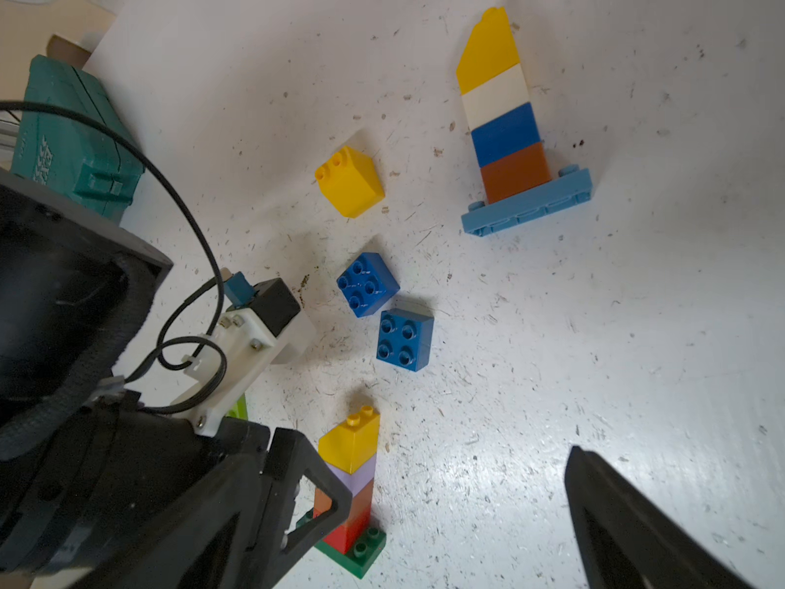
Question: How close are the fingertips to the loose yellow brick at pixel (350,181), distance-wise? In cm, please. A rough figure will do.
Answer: 18cm

